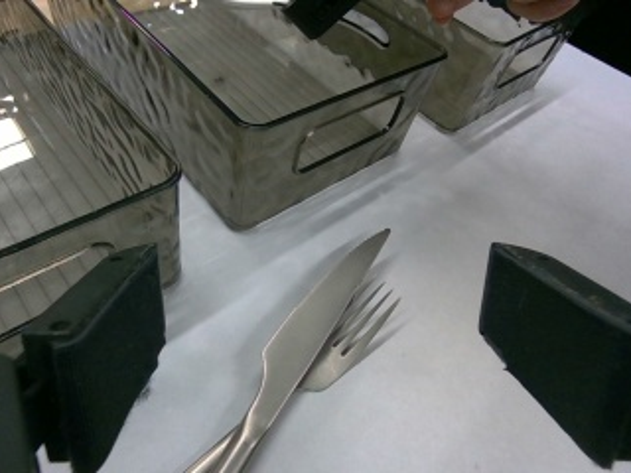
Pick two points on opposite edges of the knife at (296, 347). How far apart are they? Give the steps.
Real span ≈ 2.1 cm
Opposite edges: (274, 333), (314, 358)
Span in pixels = √((314 − 274)² + (358 − 333)²) = 47 px
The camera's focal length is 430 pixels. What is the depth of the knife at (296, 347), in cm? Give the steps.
Distance from the camera = focal length × real span ÷ span in pixels = 430 × 2.1 ÷ 47 = 19.2 cm
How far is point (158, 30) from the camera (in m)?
0.360
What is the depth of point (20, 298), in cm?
19.7
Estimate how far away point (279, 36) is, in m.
0.367
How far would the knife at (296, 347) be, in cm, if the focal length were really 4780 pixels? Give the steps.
Distance from the camera = focal length × real span ÷ span in pixels = 4780 × 2.1 ÷ 47 = 213.6 cm
